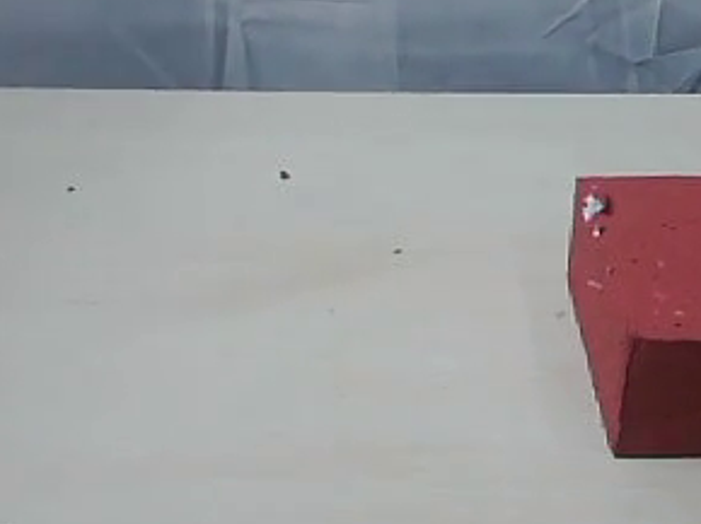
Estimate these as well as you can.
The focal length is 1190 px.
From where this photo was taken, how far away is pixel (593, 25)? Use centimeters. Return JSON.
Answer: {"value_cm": 70.7}
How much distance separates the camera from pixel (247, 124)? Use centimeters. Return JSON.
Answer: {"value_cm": 64.3}
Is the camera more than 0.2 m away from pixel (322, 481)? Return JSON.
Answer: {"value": true}
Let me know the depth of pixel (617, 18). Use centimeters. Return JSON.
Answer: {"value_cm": 70.4}
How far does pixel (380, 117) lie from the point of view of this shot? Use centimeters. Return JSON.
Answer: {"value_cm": 65.0}
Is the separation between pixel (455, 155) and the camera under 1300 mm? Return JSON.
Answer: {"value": true}
